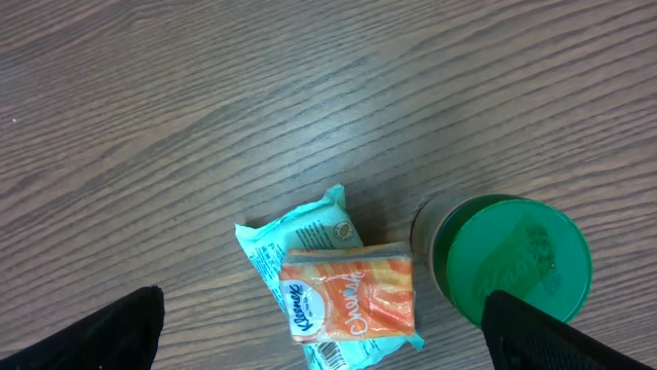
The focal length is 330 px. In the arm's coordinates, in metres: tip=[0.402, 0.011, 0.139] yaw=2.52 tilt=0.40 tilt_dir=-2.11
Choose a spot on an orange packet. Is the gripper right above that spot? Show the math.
Orange packet: at (345, 286)
Going straight down, the gripper lands at: (332, 235)
Error right in the picture ~ 0.007 m
Error up in the picture ~ -0.021 m
Picture right, in the arm's axes = (cos(yaw), sin(yaw)) = (cos(2.52), sin(2.52)) = (-0.813, 0.582)
Picture up, in the arm's axes = (-sin(yaw), cos(yaw)) = (-0.582, -0.813)
Move = error right * picture right + error up * picture up = 0.007 * (-0.813, 0.582) + (-0.021) * (-0.582, -0.813) = (0.007, 0.021) m
New position = tip + move = (0.402, 0.011) + (0.007, 0.021) = (0.409, 0.032) m
Length of the move = sqrt(0.007**2 + 0.021**2) = 0.022 m
Lined up (within 0.02 m)? 0.022 >= 0.02, so no
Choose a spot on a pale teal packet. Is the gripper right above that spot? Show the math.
Pale teal packet: at (315, 227)
Going straight down, the gripper lands at: (332, 235)
Error right in the picture ~ -0.010 m
Error up in the picture ~ 0.005 m
Picture right, in the arm's axes = (cos(yaw), sin(yaw)) = (cos(2.52), sin(2.52)) = (-0.813, 0.582)
Picture up, in the arm's axes = (-sin(yaw), cos(yaw)) = (-0.582, -0.813)
Move = error right * picture right + error up * picture up = -0.010 * (-0.813, 0.582) + 0.005 * (-0.582, -0.813) = (0.005, -0.010) m
New position = tip + move = (0.402, 0.011) + (0.005, -0.010) = (0.407, 0.001) m
Length of the move = sqrt(0.005**2 + (-0.010)**2) = 0.011 m
Lined up (within 0.02 m)? 0.011 < 0.02, so yes
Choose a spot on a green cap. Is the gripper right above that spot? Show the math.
Green cap: at (518, 250)
Going straight down, the gripper lands at: (332, 235)
Error right in the picture ~ 0.085 m
Error up in the picture ~ 0.005 m, ignoring height (the point only appears below the landing spot because of the viewpoint)
Picture right, in the arm's axes = (cos(yaw), sin(yaw)) = (cos(2.52), sin(2.52)) = (-0.813, 0.582)
Picture up, in the arm's axes = (-sin(yaw), cos(yaw)) = (-0.582, -0.813)
Move = error right * picture right + error up * picture up = 0.085 * (-0.813, 0.582) + 0.005 * (-0.582, -0.813) = (-0.072, 0.045) m
New position = tip + move = (0.402, 0.011) + (-0.072, 0.045) = (0.330, 0.056) m
Length of the move = sqrt((-0.072)**2 + 0.045**2) = 0.085 m
Lined up (within 0.02 m)? 0.085 >= 0.02, so no
